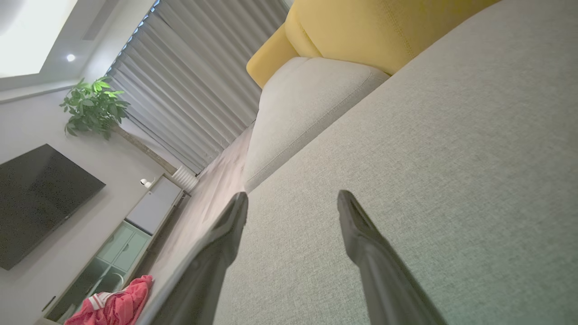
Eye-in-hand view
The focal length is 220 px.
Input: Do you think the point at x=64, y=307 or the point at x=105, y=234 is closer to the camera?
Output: The point at x=64, y=307.
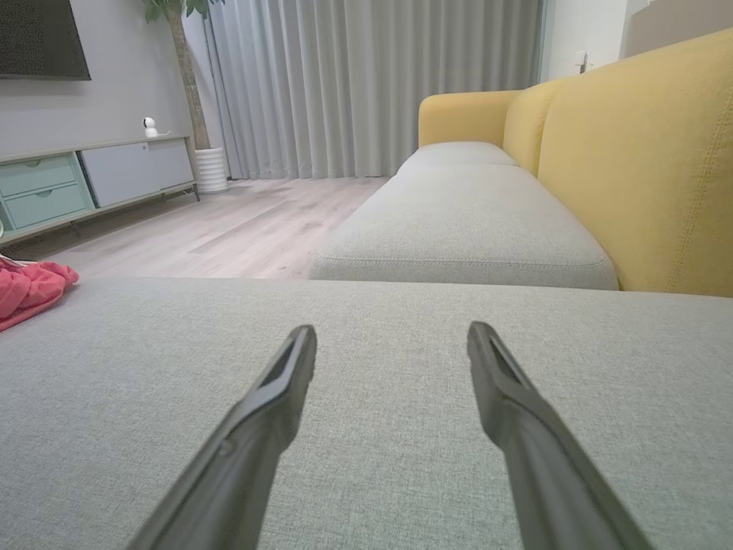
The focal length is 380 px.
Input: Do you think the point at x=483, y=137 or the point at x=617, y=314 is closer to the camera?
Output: The point at x=617, y=314.
